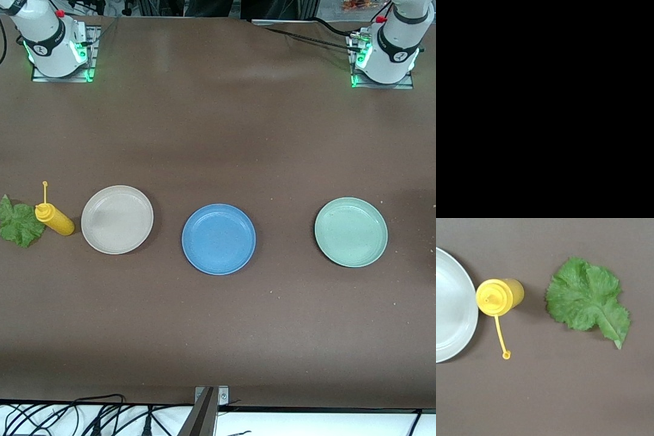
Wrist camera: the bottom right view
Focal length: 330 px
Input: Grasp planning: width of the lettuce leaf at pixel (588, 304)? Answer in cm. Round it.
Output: Somewhere near 14 centimetres.
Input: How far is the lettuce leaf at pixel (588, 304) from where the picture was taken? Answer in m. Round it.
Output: It's 0.56 metres away.
